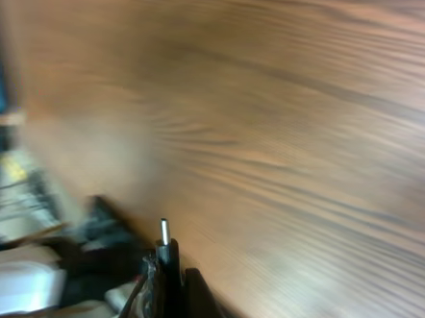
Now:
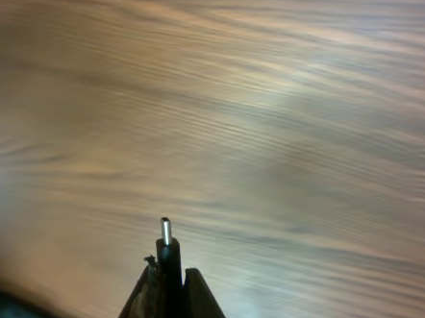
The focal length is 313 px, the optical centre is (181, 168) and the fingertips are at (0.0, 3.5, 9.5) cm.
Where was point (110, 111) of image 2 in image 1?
[293, 107]
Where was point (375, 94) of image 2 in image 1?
out of view
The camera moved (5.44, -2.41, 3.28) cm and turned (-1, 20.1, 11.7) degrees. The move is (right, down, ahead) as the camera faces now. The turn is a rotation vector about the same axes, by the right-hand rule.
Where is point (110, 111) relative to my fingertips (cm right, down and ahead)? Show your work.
Same point in image 1: (293, 107)
Lens distortion: small
With the camera's turn undone = (293, 107) rotated by (1, -20.1, -11.7) degrees = (165, 95)
Disparity in x = 165 - 110 = 55 px
Pixels from centre = 165 - 181 = -16 px
Depth = (focal length × move right - pixels from centre × move ahead) / disparity = (313 × 5.44 - (-16) × 3.28) / 55 = (1702.72 - (-52.48)) / 55 = 1755.2 / 55 = 31.9 cm
Right of the camera = (x - centre x) × depth / focal length = (110 - 181) × 31.9 / 313 = -7.2 cm
Down from the camera = (y - centre y) × depth / focal length = (111 - 168) × 31.9 / 313 = -5.8 cm
Offset = (right, down, depth) - fingertips = (-7.2, -5.8, 31.9) - (0.0, 3.5, 9.5) = (-7.2, -9.3, 22.4) cm
Between the fingers? no
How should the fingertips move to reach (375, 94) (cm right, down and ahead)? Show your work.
Same point in image 1: out of view, so can't triangulate
Depth ≈ 23.3 cm
Right of the camera ≈ 14.6 cm
Down from the camera ≈ -5.6 cm
Offset = (right, down, depth) - fingertips = (14.6, -5.6, 23.3) - (0.0, 3.5, 9.5) = (14.6, -9.1, 13.8) cm
Between the fingers? no
